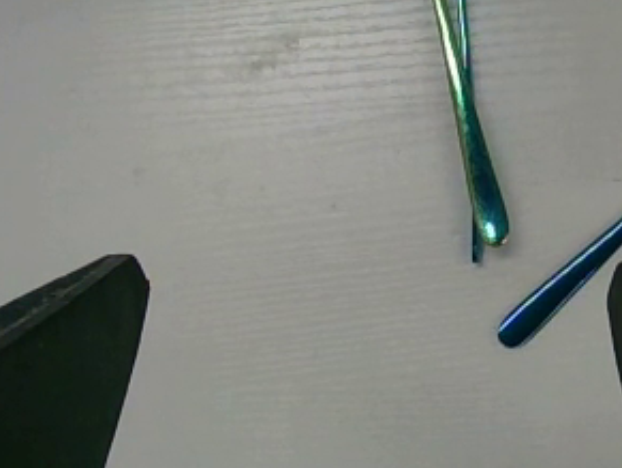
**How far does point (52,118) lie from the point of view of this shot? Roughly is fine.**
Looks like 13 in.

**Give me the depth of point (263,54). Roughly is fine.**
Its depth is about 12 in.

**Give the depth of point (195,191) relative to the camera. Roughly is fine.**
Point (195,191) sits about 13 in away.

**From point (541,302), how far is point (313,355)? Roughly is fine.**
It's about 3 in.

